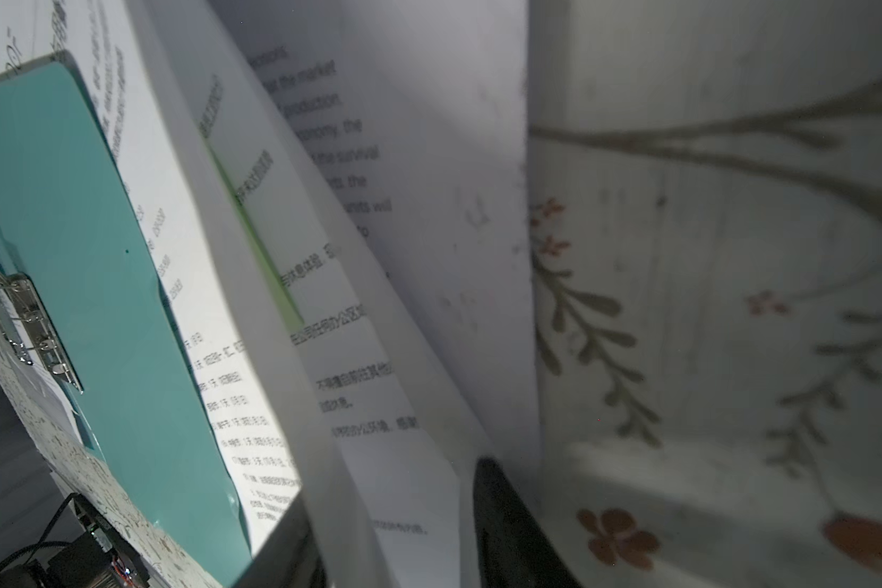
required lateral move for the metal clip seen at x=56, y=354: Left.
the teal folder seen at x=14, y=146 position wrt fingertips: Left by 19.2 centimetres, up by 6.2 centimetres, forward by 12.4 centimetres.
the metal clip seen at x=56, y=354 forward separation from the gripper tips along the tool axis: 17.3 centimetres.
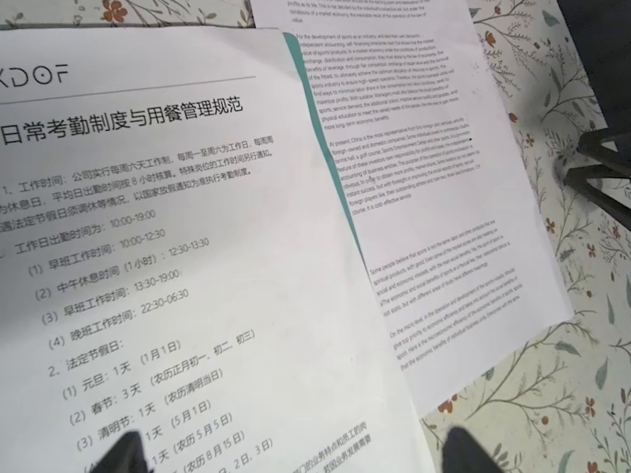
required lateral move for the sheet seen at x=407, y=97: Right.
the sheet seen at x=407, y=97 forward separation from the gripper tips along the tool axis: 26.8 centimetres.
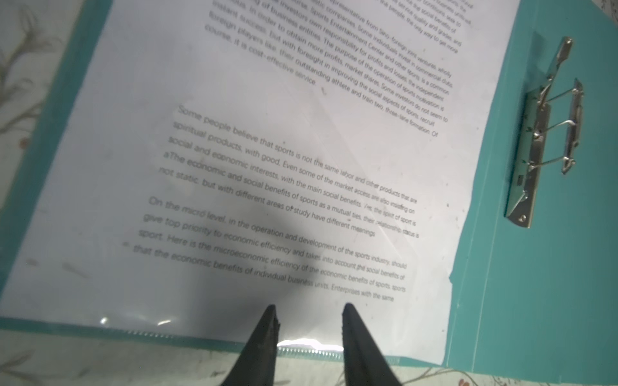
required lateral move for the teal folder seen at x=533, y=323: Right.
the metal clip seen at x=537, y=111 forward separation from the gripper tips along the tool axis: 10.9 centimetres.
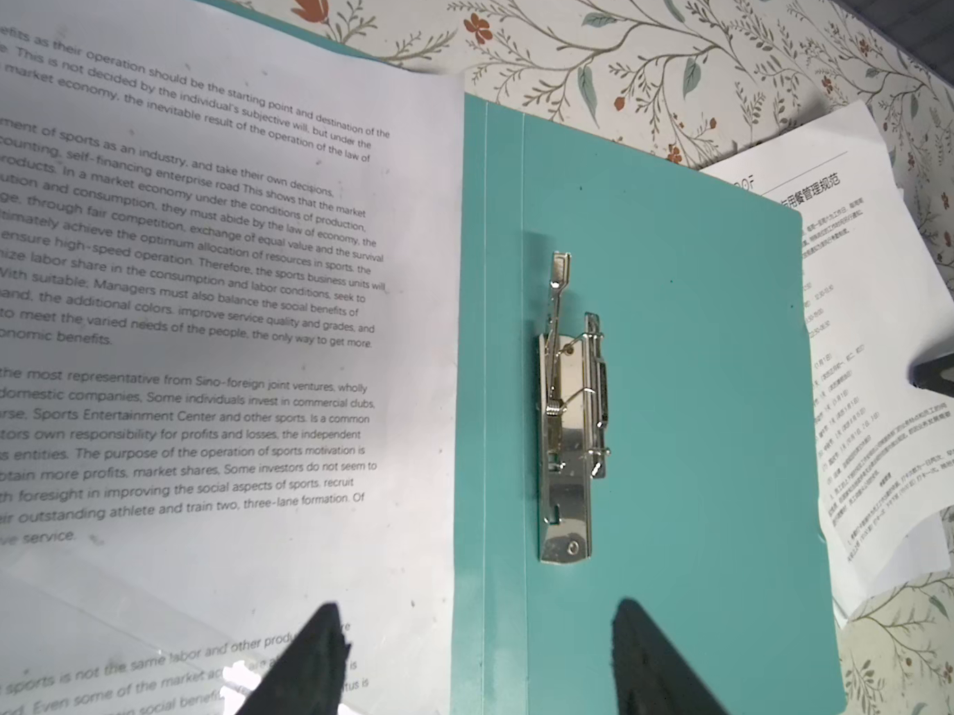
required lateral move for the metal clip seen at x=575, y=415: Right.
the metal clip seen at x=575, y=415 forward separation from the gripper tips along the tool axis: 11.7 centimetres.
